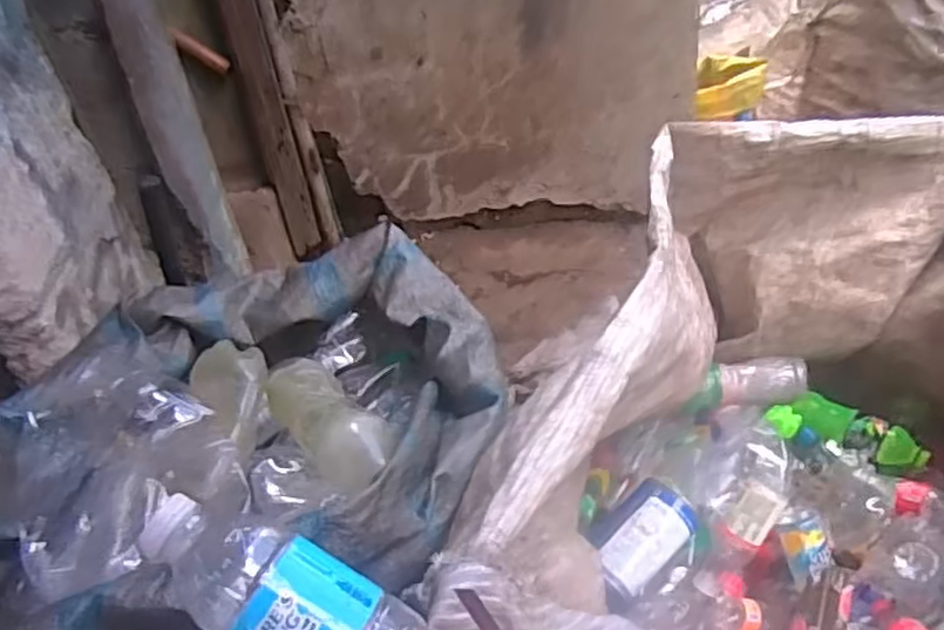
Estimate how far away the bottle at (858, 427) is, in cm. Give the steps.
Edge pixels: (794, 401), (926, 467)
Actual size ≈ 24.7 cm
Size in the image = √((926 − 794)² + (467 − 401)²) = 148 px
Focal length ≈ 790 px
Distance = focal length × actual size ÷ size in the image = 790 × 24.7 ÷ 148 = 131.8 cm
